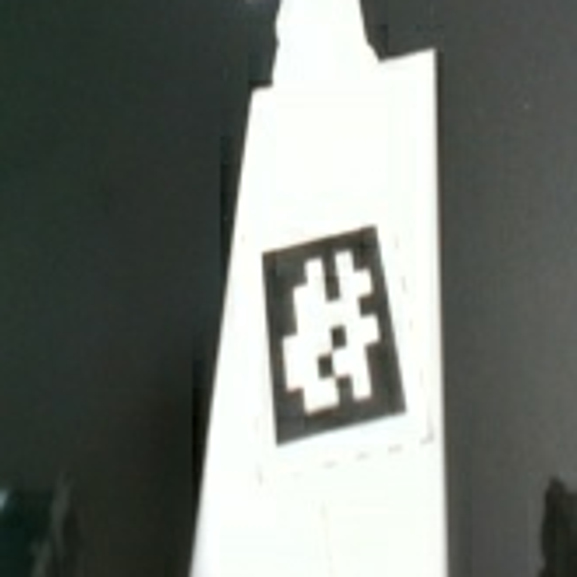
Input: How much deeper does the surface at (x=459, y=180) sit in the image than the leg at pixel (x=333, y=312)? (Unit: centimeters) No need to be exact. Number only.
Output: 5
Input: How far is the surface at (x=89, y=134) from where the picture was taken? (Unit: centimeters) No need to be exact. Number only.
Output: 15
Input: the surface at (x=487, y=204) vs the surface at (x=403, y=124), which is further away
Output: surface at (x=487, y=204)
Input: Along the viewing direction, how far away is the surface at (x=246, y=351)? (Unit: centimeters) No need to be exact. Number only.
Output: 9
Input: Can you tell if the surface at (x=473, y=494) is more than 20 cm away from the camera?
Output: no
